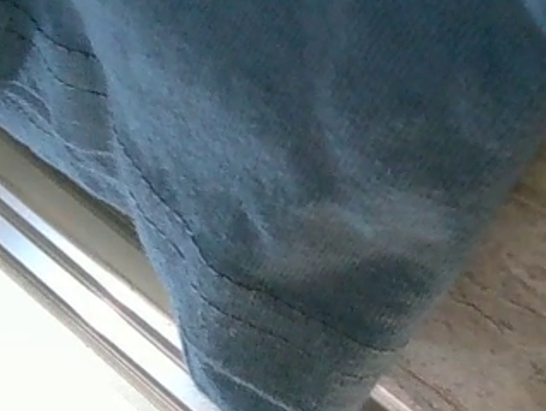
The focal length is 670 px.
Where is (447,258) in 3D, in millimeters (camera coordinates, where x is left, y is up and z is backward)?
(-20, -6, -75)

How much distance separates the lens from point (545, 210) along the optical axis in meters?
0.073

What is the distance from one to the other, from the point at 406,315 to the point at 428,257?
1.1cm

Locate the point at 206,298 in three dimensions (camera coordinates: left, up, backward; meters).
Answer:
(0.009, -0.013, -0.093)

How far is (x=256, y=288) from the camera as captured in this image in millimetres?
88

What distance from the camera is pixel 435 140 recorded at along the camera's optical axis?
65mm

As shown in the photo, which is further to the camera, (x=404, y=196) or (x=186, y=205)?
(x=186, y=205)

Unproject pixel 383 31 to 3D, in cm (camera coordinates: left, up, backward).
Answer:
(-1.1, 1.7, -6.4)

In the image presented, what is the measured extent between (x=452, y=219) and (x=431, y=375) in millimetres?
44

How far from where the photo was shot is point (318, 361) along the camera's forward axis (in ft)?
0.296

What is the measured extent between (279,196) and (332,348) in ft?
0.077

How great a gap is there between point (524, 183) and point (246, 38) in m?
0.034

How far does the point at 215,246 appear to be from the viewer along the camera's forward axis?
8.9cm

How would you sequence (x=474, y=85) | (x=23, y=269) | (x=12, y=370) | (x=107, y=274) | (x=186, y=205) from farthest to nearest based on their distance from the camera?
(x=12, y=370) > (x=23, y=269) > (x=107, y=274) > (x=186, y=205) > (x=474, y=85)

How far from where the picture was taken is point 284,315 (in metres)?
0.088

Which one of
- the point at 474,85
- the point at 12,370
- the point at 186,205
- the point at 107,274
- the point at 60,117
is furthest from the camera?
the point at 12,370

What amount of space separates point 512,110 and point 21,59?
9.2 centimetres

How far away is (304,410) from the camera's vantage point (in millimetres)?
96

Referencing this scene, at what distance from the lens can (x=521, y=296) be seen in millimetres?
82

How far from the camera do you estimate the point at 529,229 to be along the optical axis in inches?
2.97

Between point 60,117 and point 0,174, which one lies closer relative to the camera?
point 60,117

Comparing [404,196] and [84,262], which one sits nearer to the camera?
[404,196]

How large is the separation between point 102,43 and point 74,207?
94 millimetres
